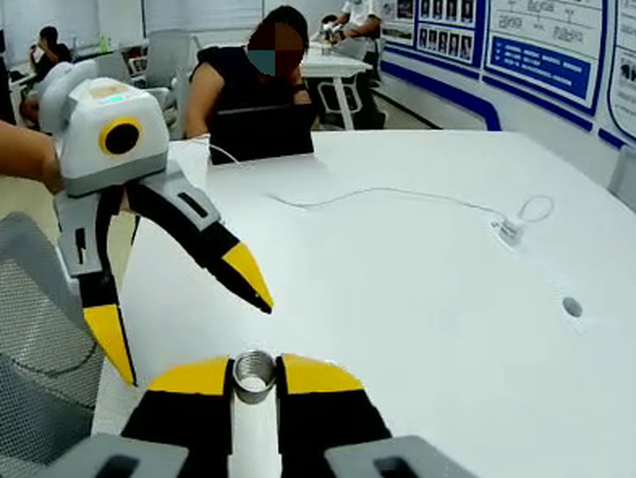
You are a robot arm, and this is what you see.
Input: Check whether the distance from the camera to the surface at 146,358 is below 700mm.
[1] No
[2] Yes
Output: 2
Input: Which of these two is further from the camera: the surface at 285,46, the surface at 466,188?
[1] the surface at 466,188
[2] the surface at 285,46
Output: 2
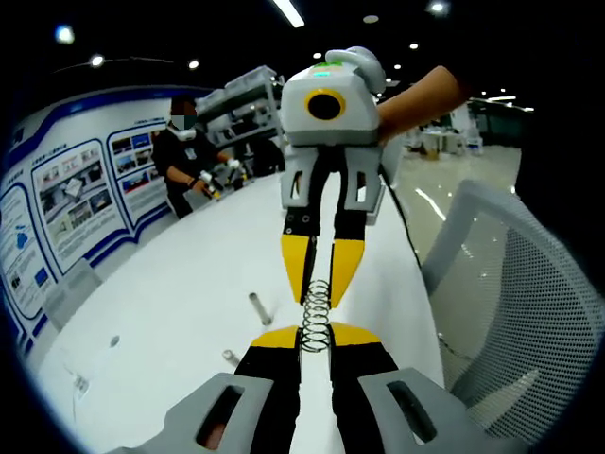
Input: Check whether the distance from the camera to the surface at 300,322 is below 120mm.
[1] No
[2] Yes
Output: 1
Input: Which of these two is further from the camera: the surface at 422,332, the surface at 448,218?
[1] the surface at 422,332
[2] the surface at 448,218
Output: 2
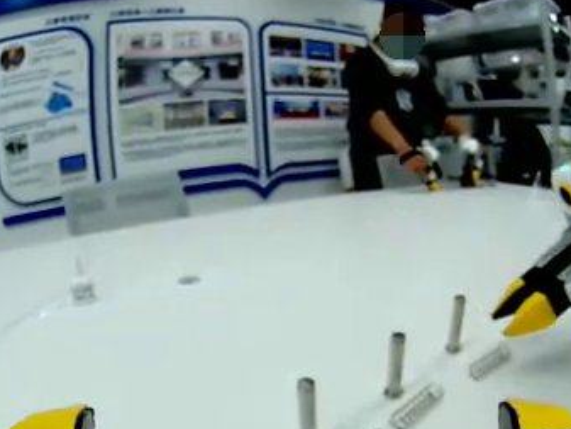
Input: Check whether the distance from the camera to the surface at 2,300 is below 210mm.
[1] Yes
[2] No
Output: 2
Input: Which of these two is further from the camera: the surface at 17,97, the surface at 248,70?
[1] the surface at 248,70
[2] the surface at 17,97
Output: 1
